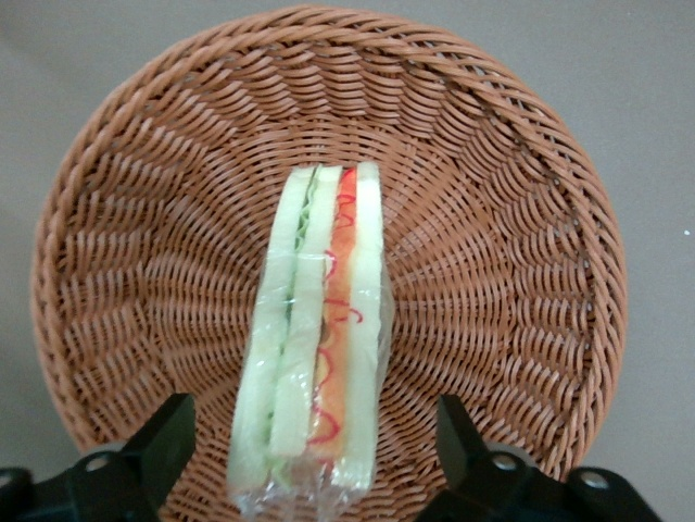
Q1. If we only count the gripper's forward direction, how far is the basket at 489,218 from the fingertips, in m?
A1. 0.080 meters.

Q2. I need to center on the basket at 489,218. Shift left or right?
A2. My answer: right.

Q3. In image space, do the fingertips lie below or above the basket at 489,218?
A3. The fingertips appear below the basket at 489,218 in the photo.

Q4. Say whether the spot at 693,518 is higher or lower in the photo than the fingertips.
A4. The spot at 693,518 is lower in the photo.

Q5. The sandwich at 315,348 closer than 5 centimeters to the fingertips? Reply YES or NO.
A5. YES

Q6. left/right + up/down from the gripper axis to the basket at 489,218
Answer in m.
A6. Move the gripper 0.089 meters to the right and 0.067 meters up.

